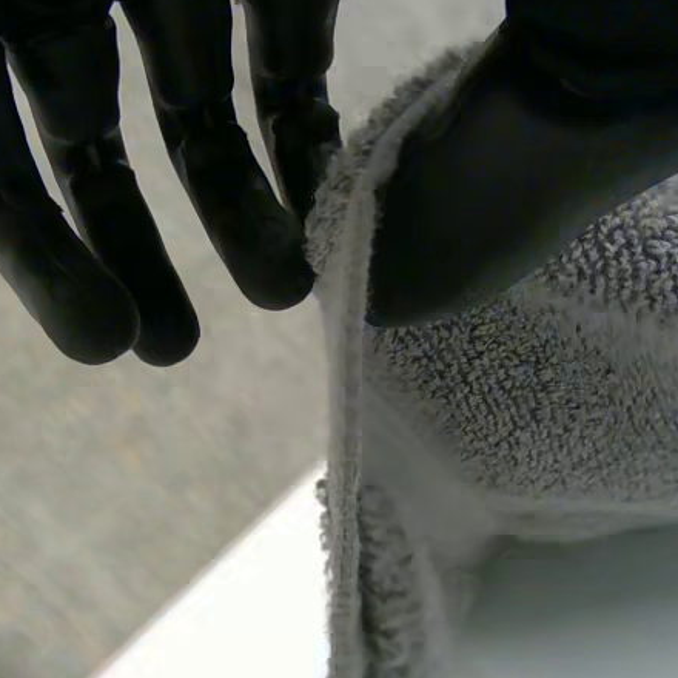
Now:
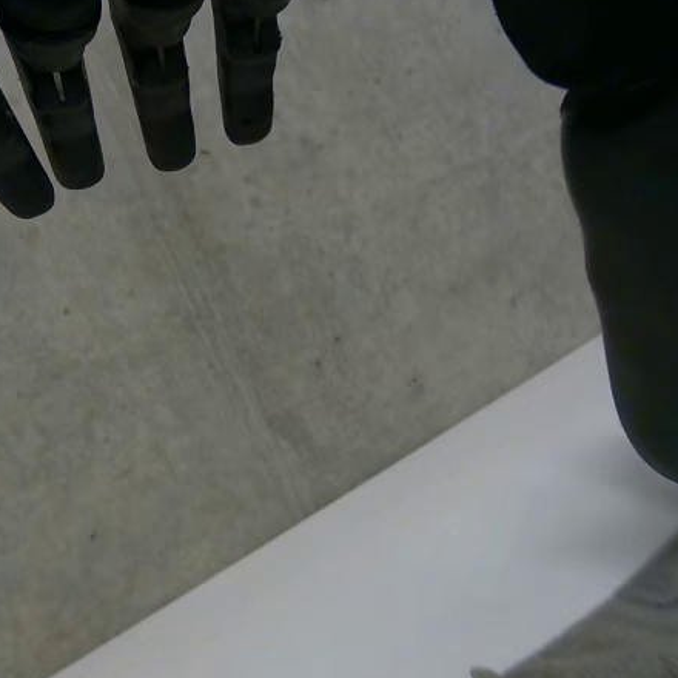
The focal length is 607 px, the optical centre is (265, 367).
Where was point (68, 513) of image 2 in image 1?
[207, 406]
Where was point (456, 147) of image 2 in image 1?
out of view
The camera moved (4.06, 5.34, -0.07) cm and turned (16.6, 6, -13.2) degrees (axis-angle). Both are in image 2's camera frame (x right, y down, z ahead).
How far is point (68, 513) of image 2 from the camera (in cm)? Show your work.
Same point in image 1: (207, 406)
Lens distortion: small
Corrected for the turn = (207, 406) rotated by (-16.6, -6, 13.2) degrees = (107, 568)
Parallax in y = 568 - 513 = 55 px
Pixels from centre = 568 - 367 = 201 px
Depth = (focal length · move down - pixels from centre · move ahead) / parallax = (607 · 5.34 - 201 · (-0.07)) / 55 = (3241.38 - (-14.07)) / 55 = 3255.45 / 55 = 59.2 cm
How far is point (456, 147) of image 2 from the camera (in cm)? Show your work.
Same point in image 1: out of view, so can't triangulate
Depth ≈ 81.8 cm
